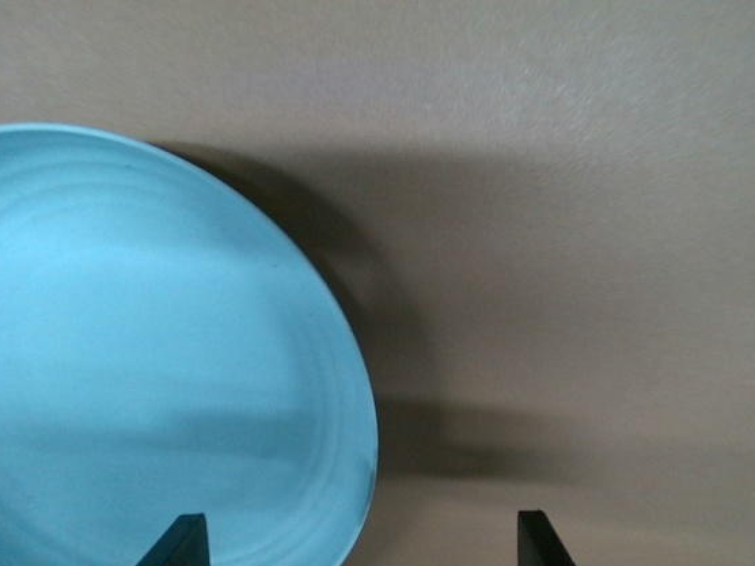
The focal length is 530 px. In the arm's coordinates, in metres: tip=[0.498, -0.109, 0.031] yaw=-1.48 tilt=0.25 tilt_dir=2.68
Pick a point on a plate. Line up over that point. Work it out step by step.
Plate: pixel (137, 368)
Going straight down, the gripper lands at: (377, 472)
Gap right in the image ≈ -0.094 m
Gap up in the image ≈ 0.032 m
Image right, in the arm's axes = (cos(yaw), sin(yaw)) = (cos(-1.48), sin(-1.48)) = (0.091, -0.996)
Image up, in the arm's axes = (-sin(yaw), cos(yaw)) = (0.996, 0.091)
Move = gap right × image right + gap up × image up = -0.094 × (0.091, -0.996) + 0.032 × (0.996, 0.091) = (0.023, 0.097) m
Goal = tip + move = (0.498, -0.109) + (0.023, 0.097) = (0.521, -0.012) m
Length of the move = √(0.023² + 0.097²) = 0.100 m
Lined up already (within 0.02 m)? 0.100 ≥ 0.02, so no
